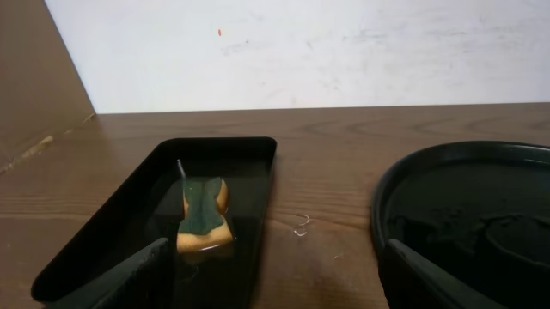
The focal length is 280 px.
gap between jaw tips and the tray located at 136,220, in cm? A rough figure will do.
31 cm in a straight line.
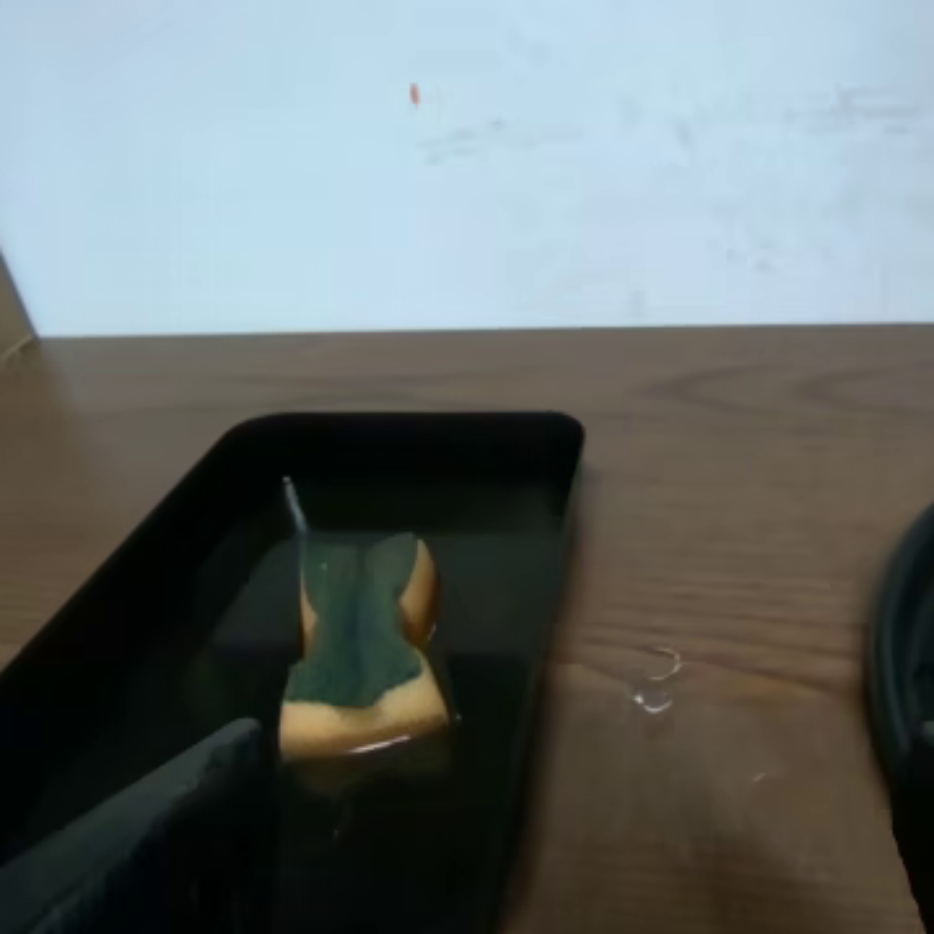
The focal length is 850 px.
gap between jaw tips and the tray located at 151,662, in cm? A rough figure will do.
31 cm in a straight line.
